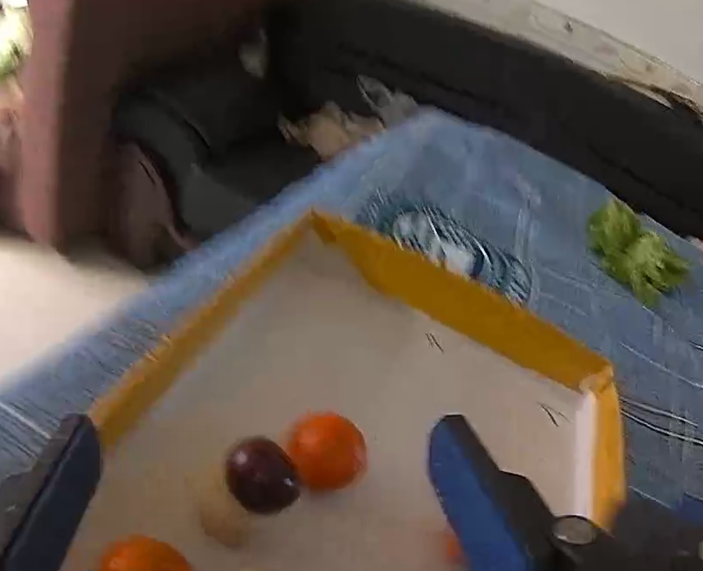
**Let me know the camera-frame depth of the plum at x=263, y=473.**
17.0 cm.

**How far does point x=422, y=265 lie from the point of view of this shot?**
33.5 cm.

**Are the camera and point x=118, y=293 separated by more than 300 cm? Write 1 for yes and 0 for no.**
0

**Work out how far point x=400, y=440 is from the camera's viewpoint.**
26.6 cm.

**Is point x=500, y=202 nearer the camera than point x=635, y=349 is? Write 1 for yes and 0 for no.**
0

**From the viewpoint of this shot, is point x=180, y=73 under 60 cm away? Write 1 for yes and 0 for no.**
0

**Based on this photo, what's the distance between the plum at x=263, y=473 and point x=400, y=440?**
11.2 cm.

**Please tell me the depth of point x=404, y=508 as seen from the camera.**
23.5 cm.

